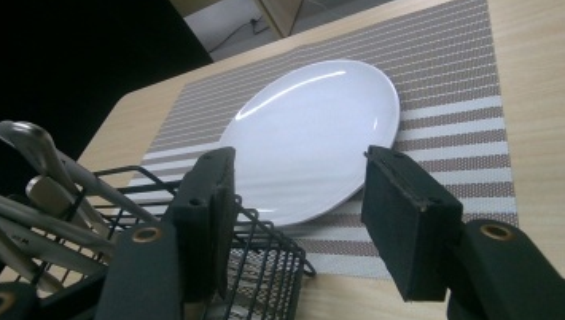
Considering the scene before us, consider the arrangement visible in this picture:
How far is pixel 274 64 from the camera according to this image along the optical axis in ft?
1.555

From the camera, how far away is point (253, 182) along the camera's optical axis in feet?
1.132

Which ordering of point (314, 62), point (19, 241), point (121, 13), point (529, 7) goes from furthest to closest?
1. point (121, 13)
2. point (314, 62)
3. point (529, 7)
4. point (19, 241)

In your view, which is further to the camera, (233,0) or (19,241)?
(233,0)

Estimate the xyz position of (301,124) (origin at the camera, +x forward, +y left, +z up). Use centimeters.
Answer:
(36.0, -1.9, 3.7)

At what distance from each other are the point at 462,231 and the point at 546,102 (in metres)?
0.240

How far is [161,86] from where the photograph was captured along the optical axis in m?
0.637

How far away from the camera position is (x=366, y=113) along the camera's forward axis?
12.71 inches

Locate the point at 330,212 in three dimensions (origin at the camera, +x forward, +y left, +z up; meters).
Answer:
(0.287, -0.039, -0.043)

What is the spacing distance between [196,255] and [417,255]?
4.7 cm

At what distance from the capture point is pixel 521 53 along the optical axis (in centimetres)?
28.5

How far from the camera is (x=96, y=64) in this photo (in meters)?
1.430

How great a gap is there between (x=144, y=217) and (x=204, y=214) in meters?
0.166

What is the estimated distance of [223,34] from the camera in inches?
90.91

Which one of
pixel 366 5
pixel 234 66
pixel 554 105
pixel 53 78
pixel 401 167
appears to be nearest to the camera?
pixel 401 167

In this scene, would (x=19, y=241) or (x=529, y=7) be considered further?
(x=529, y=7)

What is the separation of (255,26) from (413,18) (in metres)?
1.914

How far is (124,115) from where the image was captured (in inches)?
25.34

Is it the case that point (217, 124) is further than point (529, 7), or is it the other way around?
point (217, 124)

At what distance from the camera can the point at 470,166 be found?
250 millimetres

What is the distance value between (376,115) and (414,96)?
1.52 inches

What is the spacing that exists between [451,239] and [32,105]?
1521 millimetres

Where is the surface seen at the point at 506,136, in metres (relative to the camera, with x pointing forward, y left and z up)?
(0.250, -0.159, 0.017)
